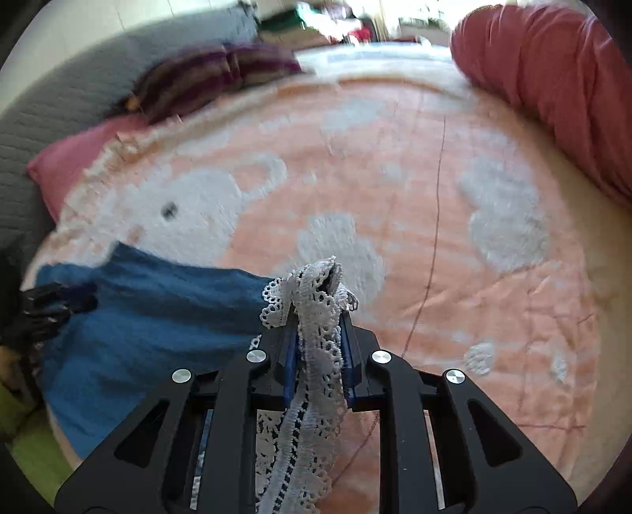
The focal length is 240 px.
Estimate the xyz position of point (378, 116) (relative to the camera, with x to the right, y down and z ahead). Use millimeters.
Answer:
(95, -207, 321)

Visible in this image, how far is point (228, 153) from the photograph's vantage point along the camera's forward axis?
344mm

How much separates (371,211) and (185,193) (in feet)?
0.827

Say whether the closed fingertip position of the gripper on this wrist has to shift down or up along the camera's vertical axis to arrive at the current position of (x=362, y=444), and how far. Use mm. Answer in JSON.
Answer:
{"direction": "down", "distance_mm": 58}

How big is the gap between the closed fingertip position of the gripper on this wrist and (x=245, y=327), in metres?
0.048

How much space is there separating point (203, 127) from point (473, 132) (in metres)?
0.520

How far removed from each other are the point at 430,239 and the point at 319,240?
0.282 ft

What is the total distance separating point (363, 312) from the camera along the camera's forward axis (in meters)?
0.143

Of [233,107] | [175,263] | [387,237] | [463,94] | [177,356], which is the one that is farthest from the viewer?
[233,107]

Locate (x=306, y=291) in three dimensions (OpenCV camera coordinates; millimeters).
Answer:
(-4, 17, 104)

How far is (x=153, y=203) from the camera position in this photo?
31.6cm

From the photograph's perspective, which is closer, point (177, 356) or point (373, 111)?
point (177, 356)

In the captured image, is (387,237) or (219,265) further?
(219,265)

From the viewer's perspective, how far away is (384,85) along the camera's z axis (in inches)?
16.05

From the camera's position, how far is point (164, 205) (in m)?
0.295

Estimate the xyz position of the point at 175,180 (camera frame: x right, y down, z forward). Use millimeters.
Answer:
(-232, -119, 342)

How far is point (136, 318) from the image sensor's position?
6.52 inches

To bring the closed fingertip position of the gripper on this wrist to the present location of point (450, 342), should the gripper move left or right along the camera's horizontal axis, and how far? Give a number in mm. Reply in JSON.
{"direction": "right", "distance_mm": 75}

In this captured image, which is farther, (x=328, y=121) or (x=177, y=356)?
(x=328, y=121)

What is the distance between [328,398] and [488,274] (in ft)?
0.428

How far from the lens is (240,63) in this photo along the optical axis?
0.581 meters

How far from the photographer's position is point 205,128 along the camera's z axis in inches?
17.69

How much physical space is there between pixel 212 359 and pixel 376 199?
0.181 meters

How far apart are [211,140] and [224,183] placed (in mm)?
201

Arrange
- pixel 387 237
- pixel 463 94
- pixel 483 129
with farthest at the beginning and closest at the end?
pixel 463 94, pixel 483 129, pixel 387 237

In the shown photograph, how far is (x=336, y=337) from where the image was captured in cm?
9.5

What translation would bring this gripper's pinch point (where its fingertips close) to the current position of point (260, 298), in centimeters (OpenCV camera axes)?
(-3.6, -0.7, 2.2)
